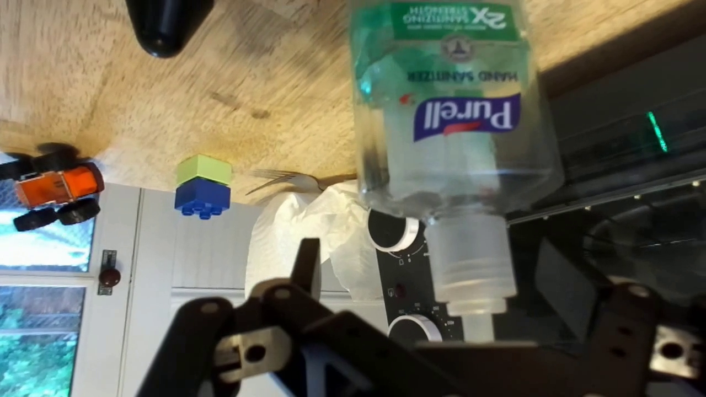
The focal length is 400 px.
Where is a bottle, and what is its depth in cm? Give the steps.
Location: (459, 153)
Opposite edges: (357, 161), (556, 146)
Size in pixels = √((556 - 357)² + (161 - 146)²) = 200 px
True size ≈ 7.4 cm
Distance from the camera = focal length × true size / size in pixels = 400 × 7.4 / 200 = 14.8 cm
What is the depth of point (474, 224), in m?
0.14
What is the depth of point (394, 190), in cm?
14.1
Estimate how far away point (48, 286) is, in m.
1.37
